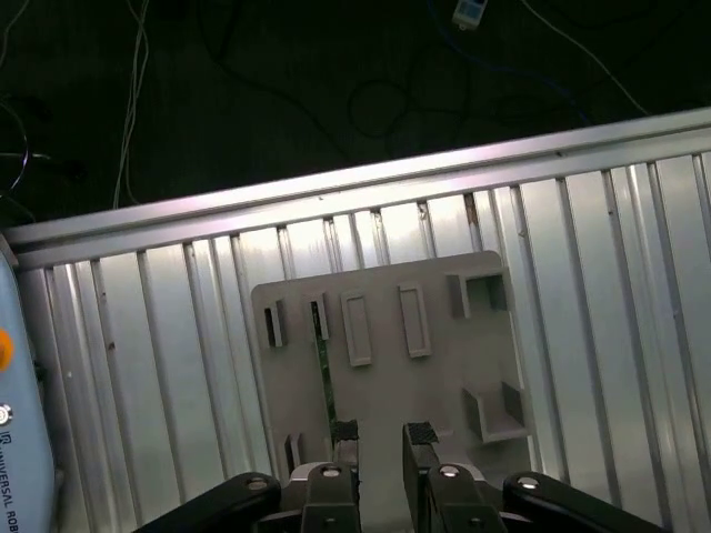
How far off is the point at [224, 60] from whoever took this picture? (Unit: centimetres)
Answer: Roughly 118.8 cm from the viewpoint.
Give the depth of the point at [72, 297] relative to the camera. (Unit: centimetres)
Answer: About 36.7 cm.
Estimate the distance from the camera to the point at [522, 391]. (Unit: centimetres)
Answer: Close to 32.7 cm.
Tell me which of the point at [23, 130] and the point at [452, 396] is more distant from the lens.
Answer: I think the point at [23, 130].
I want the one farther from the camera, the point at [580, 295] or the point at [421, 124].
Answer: The point at [421, 124] is the farther one.
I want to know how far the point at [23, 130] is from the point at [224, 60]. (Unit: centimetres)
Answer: About 58.5 cm.
